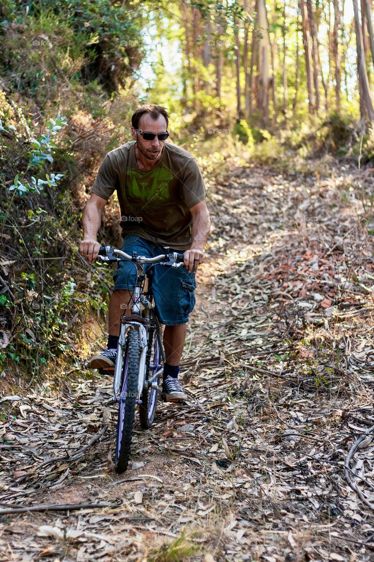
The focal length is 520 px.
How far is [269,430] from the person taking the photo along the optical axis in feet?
13.4

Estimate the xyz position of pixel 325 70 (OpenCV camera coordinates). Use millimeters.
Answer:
(8124, -12263, 30234)

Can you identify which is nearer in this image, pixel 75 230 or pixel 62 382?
pixel 62 382

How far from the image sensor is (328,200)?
388 inches

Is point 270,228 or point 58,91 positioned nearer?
point 58,91

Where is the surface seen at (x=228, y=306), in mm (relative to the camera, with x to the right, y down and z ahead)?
(577, 349, 7168)

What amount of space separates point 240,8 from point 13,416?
7.41 metres

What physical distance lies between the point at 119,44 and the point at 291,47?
2198 centimetres

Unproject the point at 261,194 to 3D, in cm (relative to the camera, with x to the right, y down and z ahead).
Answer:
(173, -199, 1198)

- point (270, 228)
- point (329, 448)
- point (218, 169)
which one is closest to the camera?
point (329, 448)

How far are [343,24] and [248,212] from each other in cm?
1776

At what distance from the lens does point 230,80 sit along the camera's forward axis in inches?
1102

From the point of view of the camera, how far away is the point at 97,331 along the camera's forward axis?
5957 mm

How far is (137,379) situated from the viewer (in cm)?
335

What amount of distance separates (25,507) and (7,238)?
2625mm

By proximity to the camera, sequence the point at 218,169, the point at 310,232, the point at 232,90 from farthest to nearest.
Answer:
the point at 232,90
the point at 218,169
the point at 310,232

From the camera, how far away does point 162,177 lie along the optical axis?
13.8ft

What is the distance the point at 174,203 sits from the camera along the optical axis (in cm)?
435

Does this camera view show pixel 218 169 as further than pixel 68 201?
Yes

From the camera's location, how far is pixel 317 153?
46.8ft

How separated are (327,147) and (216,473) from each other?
12.1 m

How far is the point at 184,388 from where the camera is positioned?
201 inches

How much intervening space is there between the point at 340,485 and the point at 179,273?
1914 millimetres
